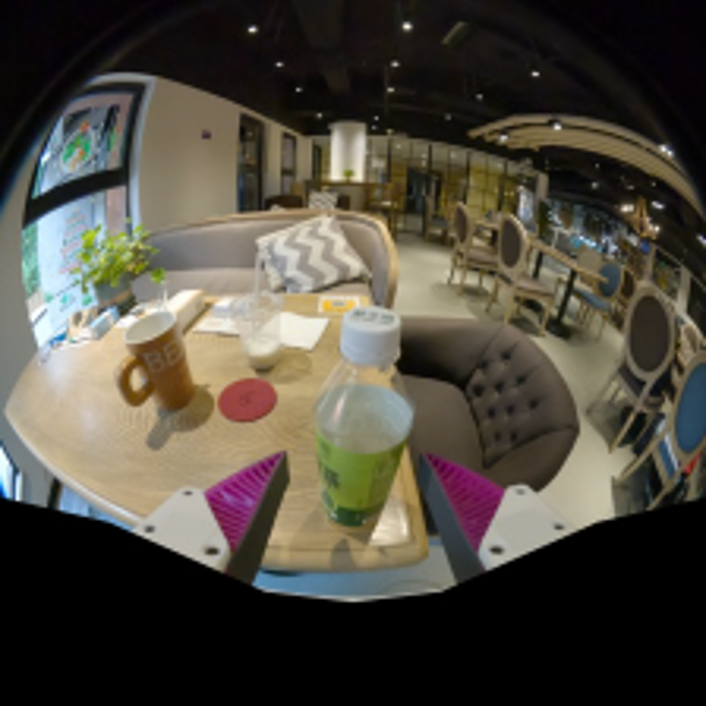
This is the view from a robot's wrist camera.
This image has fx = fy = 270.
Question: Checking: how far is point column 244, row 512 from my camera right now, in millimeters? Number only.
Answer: 85

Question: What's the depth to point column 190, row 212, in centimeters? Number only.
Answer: 208.6

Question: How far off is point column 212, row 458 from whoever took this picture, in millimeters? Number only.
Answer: 289

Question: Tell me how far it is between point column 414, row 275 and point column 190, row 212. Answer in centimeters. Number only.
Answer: 261.1

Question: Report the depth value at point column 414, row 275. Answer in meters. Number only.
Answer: 3.175

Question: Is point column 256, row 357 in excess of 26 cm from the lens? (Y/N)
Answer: Y

